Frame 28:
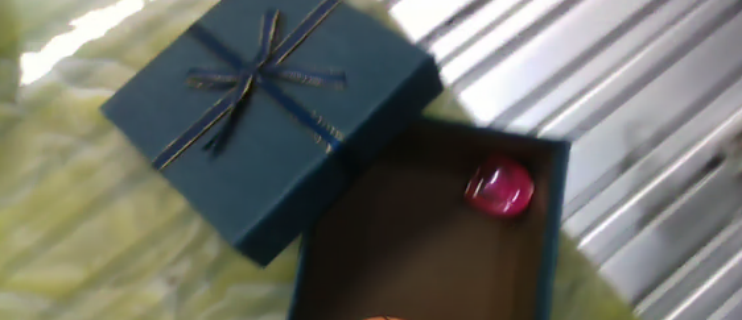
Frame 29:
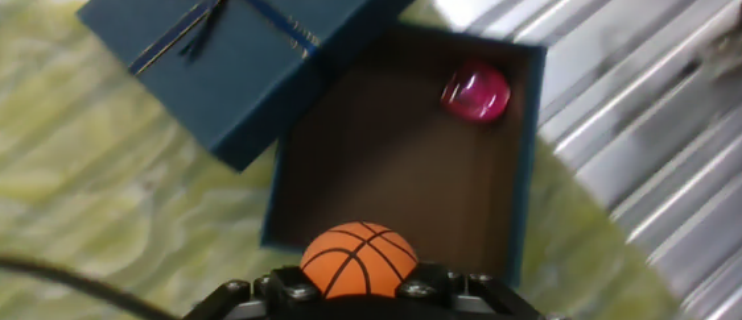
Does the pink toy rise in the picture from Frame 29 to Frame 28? no
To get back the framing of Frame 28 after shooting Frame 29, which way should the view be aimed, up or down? up
